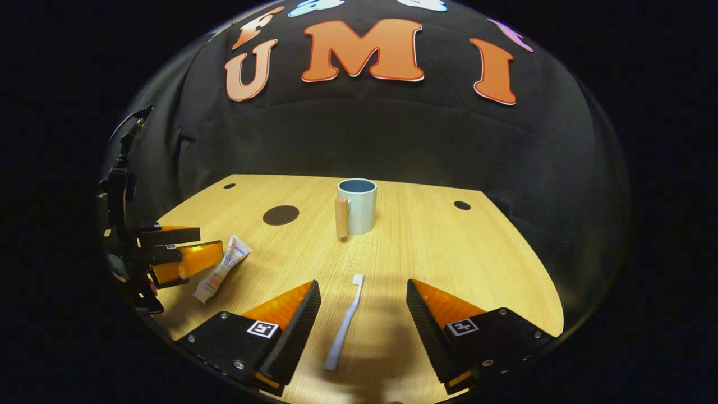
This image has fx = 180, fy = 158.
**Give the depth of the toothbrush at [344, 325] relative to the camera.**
around 16.7 centimetres

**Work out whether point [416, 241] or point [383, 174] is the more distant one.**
point [383, 174]

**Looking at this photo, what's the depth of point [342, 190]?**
around 30.4 centimetres

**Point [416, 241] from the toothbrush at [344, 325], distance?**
around 21.6 centimetres

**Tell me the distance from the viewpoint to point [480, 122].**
around 39.2 centimetres

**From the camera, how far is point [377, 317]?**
around 18.3 centimetres

